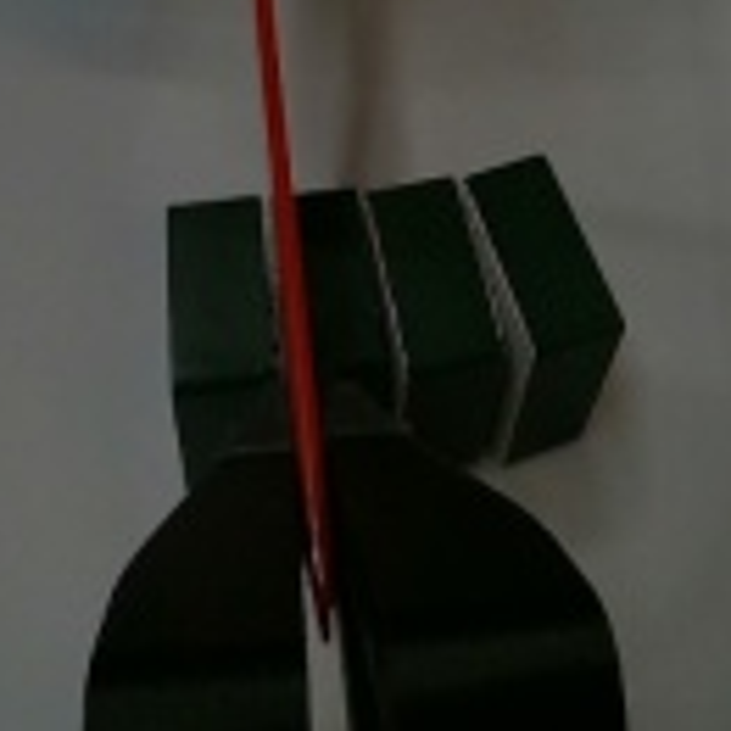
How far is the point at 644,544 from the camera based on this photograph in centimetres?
19.7

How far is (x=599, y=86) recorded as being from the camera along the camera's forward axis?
0.814 feet

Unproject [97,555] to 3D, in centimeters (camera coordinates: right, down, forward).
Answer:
(-5.9, 3.1, 19.0)

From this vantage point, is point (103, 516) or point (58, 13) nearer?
point (103, 516)

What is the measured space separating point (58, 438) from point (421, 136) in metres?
0.112

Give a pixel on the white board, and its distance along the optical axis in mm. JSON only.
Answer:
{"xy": [689, 164], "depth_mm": 238}

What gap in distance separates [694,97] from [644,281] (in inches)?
2.06

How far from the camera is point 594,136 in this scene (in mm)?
241

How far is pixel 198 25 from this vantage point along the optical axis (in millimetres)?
253

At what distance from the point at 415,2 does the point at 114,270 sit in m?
0.109

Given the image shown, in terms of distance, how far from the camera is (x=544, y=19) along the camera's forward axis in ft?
0.845

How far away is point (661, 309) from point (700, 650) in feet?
0.205

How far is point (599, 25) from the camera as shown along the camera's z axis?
25.8 centimetres

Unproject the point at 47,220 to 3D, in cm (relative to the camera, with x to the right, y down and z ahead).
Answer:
(-8.4, -2.9, 22.5)

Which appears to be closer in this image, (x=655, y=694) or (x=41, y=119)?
(x=655, y=694)

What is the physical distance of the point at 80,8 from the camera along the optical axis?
10.03 inches

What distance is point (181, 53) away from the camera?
249 millimetres
